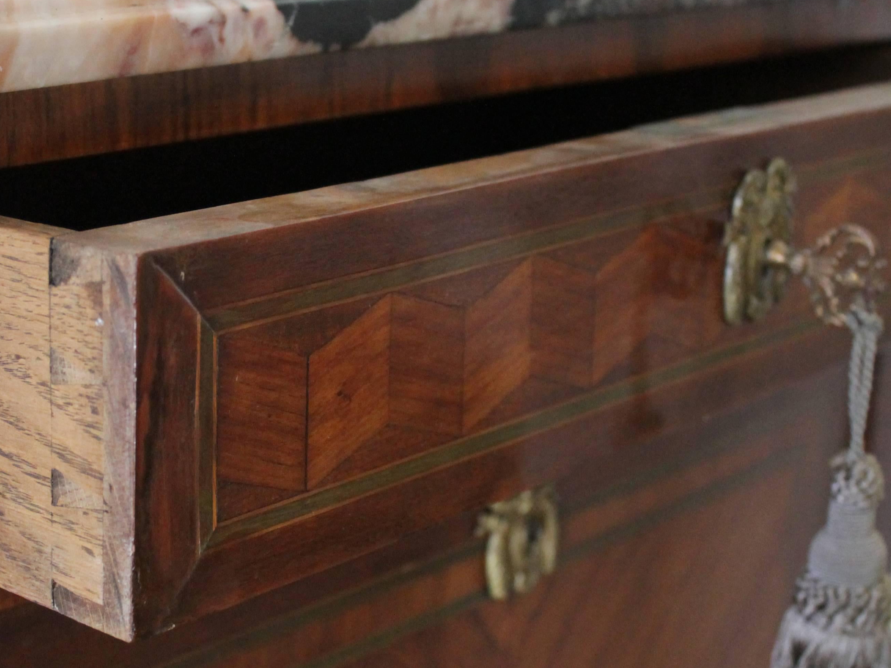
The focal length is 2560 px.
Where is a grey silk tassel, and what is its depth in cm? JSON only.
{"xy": [833, 648], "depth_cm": 81.5}
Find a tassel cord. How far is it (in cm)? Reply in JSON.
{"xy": [861, 372], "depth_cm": 79.8}
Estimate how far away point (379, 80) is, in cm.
72.9
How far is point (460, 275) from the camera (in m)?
0.664
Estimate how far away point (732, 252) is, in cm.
76.0
